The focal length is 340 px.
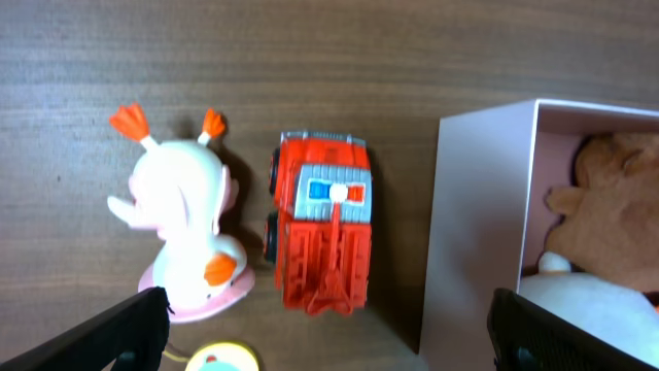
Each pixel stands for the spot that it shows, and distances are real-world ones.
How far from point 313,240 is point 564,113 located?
6.28 inches

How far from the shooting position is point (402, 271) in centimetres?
25.8

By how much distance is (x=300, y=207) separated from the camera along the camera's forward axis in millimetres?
169

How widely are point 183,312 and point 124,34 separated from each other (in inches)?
6.80

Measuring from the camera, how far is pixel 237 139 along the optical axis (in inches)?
8.87

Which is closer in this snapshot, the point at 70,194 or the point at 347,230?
the point at 347,230

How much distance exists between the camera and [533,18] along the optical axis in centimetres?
26.3

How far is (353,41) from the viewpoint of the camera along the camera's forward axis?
0.236 metres

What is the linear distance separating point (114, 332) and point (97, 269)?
0.177 meters

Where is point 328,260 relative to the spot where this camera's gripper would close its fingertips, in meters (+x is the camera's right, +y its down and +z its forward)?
(0.000, 0.005, 0.078)

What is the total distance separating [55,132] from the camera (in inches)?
8.00

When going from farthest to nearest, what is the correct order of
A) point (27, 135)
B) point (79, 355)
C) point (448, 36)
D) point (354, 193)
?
1. point (448, 36)
2. point (27, 135)
3. point (354, 193)
4. point (79, 355)

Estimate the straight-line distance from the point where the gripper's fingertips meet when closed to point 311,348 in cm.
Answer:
17.7

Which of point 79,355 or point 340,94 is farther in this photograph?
point 340,94

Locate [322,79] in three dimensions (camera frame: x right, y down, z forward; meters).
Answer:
(-0.006, -0.074, 0.234)

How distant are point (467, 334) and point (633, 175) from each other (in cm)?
15.7

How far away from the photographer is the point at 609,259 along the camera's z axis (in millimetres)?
234

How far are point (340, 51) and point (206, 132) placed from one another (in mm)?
108

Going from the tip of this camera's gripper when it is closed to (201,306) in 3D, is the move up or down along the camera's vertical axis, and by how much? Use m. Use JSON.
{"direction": "down", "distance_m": 0.032}

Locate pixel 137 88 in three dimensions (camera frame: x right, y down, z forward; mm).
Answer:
(-123, -62, 211)

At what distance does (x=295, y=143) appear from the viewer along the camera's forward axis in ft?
0.636

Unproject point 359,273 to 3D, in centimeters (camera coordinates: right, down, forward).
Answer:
(1.6, 4.7, 18.0)

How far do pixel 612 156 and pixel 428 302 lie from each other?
17.1 cm

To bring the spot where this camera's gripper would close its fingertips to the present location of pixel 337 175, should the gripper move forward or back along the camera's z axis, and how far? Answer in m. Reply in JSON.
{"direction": "forward", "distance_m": 0.076}

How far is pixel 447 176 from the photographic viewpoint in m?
0.239

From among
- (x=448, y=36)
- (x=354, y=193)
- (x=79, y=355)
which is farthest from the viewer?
(x=448, y=36)
